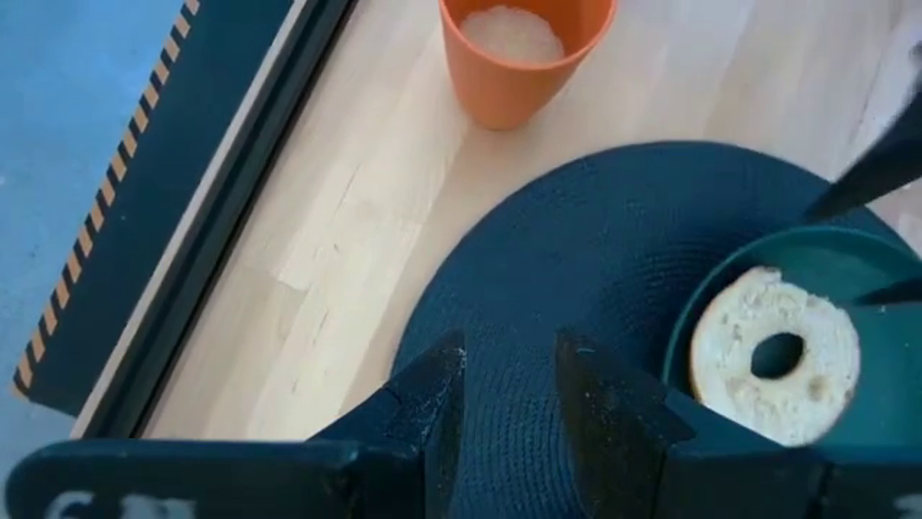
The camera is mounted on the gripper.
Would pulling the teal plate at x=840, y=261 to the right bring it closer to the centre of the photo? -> No.
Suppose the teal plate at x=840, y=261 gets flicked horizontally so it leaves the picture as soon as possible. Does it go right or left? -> Right.
